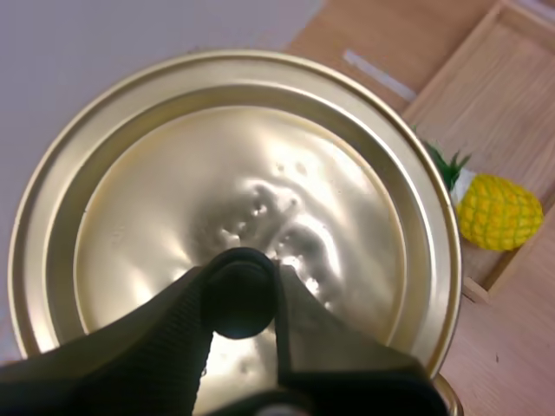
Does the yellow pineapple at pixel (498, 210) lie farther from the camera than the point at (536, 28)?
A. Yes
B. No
B

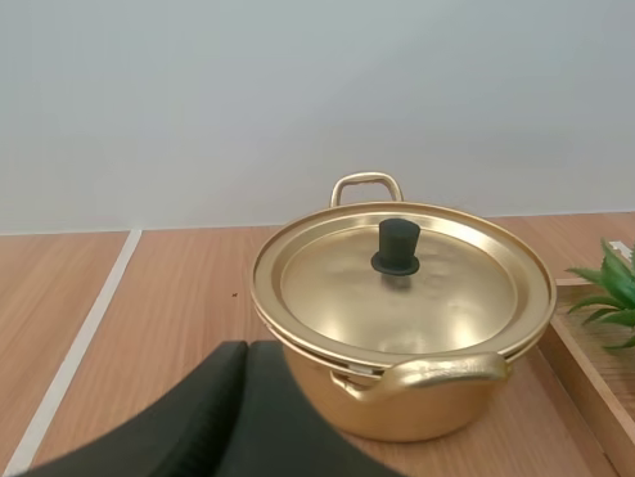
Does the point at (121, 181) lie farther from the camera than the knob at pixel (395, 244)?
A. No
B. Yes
B

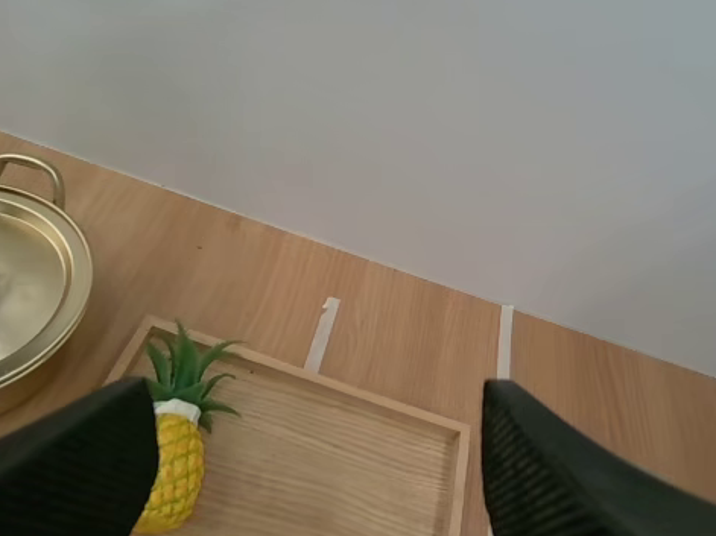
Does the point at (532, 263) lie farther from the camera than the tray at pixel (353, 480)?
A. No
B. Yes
B

